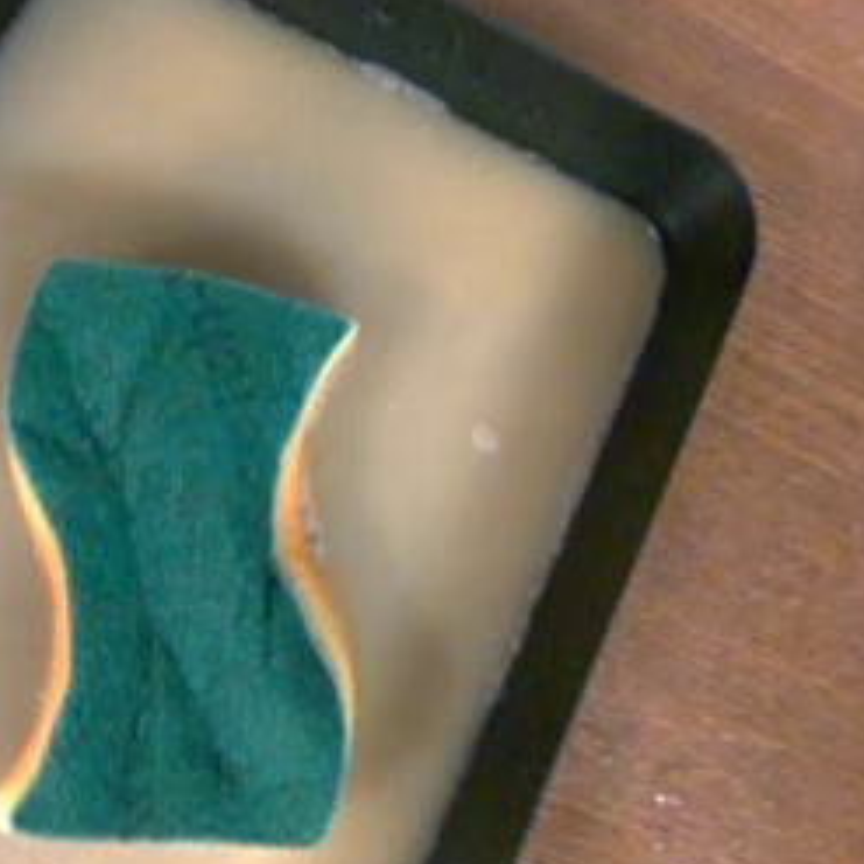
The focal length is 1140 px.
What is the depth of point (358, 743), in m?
0.26
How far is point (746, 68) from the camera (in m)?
0.33
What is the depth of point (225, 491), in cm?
23.4
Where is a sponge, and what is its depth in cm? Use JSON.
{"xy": [176, 365], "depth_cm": 23.6}
